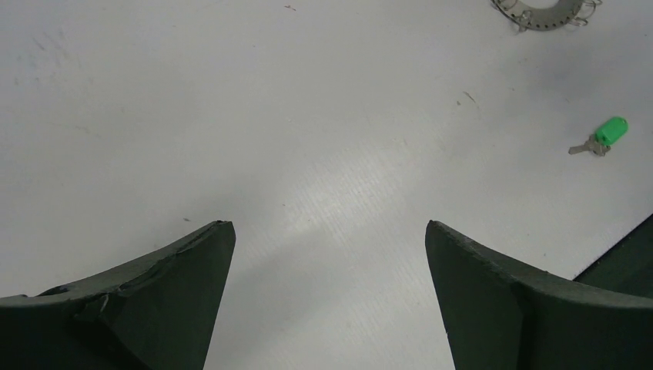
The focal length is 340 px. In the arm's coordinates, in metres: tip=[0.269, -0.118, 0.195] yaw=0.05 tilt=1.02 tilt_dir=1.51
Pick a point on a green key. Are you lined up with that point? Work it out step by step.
Green key: at (611, 131)
Spot straight below the gripper: (297, 231)
Error right in the picture ~ 0.366 m
Error up in the picture ~ 0.120 m
Picture right, in the arm's axes = (cos(yaw), sin(yaw)) = (cos(0.05), sin(0.05)) = (0.999, 0.050)
Picture up, in the arm's axes = (-sin(yaw), cos(yaw)) = (-0.050, 0.999)
Move = error right * picture right + error up * picture up = 0.366 * (0.999, 0.050) + 0.120 * (-0.050, 0.999) = (0.360, 0.138) m
Target = tip + move = (0.269, -0.118) + (0.360, 0.138) = (0.629, 0.020) m
Distance to move = sqrt(0.360**2 + 0.138**2) = 0.386 m
Lined up (within 0.02 m)? 0.386 >= 0.02, so no
